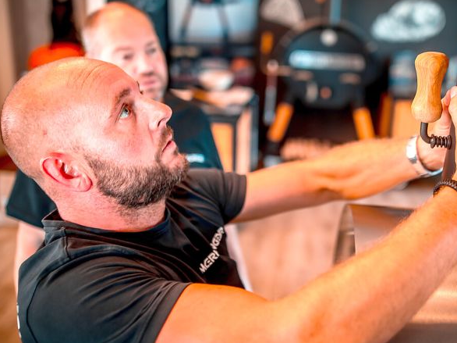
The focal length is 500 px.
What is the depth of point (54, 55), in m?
3.405
